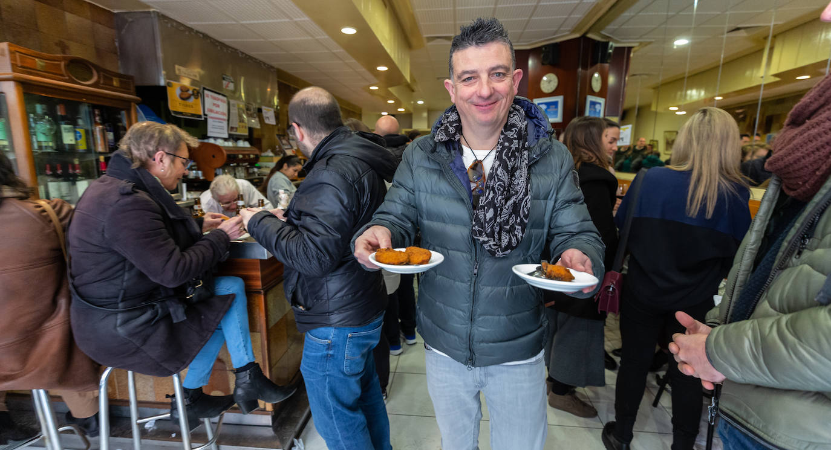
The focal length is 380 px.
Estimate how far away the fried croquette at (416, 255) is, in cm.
110.2
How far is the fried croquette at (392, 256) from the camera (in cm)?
107.1
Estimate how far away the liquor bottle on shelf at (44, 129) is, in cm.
287.9
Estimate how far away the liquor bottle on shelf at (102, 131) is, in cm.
330.3
